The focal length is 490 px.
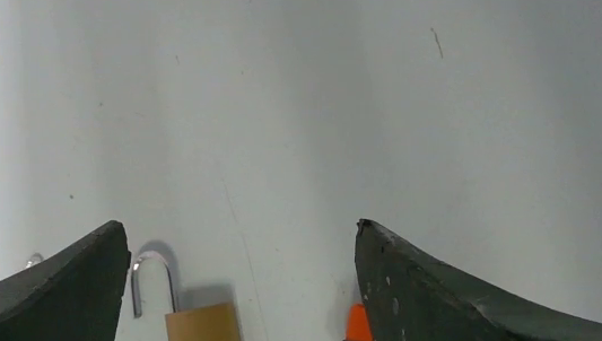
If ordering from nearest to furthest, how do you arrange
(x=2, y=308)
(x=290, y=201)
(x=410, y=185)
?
(x=2, y=308) < (x=410, y=185) < (x=290, y=201)

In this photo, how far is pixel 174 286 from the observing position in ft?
1.407

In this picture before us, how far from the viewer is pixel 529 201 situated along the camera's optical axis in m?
0.337

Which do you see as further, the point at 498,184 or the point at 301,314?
the point at 301,314

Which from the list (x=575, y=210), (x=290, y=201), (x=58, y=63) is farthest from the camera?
(x=58, y=63)

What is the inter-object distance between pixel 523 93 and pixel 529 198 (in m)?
0.071

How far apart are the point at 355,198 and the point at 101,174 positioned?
0.269 meters

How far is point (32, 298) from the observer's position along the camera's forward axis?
8.0cm

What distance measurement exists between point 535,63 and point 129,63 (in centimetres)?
36.8

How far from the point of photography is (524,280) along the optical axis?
33.1cm

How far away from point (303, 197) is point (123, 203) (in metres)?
0.191

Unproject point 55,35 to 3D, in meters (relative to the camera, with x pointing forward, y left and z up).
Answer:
(0.544, 0.290, 0.160)

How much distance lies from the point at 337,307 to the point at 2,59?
0.518 meters

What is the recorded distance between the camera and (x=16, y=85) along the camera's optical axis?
22.02 inches

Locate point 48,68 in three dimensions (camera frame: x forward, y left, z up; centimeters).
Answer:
(54.1, 29.9, 12.1)

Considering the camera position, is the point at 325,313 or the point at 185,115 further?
the point at 185,115

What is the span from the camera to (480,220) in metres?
0.346

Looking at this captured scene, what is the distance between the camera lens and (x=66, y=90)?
52.3 cm

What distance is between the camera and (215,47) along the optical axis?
45.1 centimetres

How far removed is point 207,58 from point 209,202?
0.452ft

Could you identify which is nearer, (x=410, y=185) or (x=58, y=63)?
(x=410, y=185)

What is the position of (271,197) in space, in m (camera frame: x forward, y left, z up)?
(0.407, 0.026, -0.022)

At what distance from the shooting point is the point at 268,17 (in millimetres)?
435
